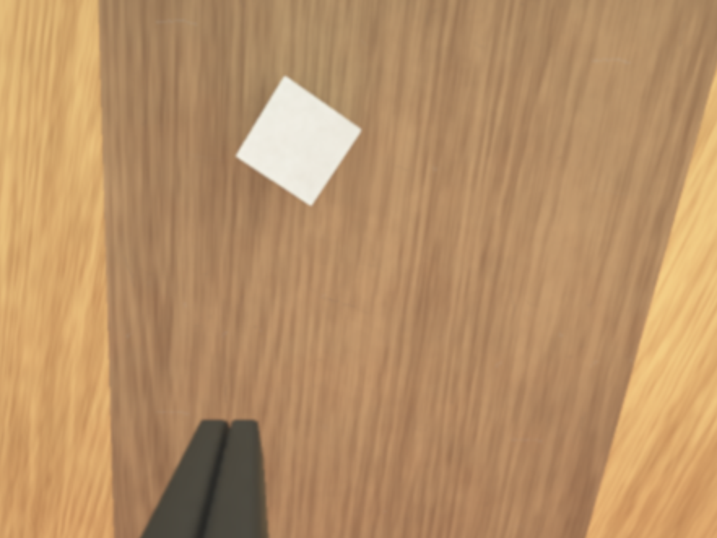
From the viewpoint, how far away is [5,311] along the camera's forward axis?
200 mm

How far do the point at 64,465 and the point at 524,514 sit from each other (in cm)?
23.8

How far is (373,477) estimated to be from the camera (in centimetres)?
23.8

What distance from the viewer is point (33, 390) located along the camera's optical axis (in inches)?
8.29

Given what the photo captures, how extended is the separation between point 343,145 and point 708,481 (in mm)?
253

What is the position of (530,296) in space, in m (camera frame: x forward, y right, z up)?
(0.220, 0.077, -0.012)

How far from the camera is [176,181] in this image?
0.630 feet

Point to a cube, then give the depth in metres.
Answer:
[298, 142], 0.162 metres

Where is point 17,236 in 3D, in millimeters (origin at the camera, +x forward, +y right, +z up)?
(192, -152, 15)

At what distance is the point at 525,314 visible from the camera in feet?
0.729

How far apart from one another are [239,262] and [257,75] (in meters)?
0.079

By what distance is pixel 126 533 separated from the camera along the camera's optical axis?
0.235 metres

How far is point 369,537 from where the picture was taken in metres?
0.248

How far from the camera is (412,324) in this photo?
21.8 centimetres

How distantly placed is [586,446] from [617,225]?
0.364ft
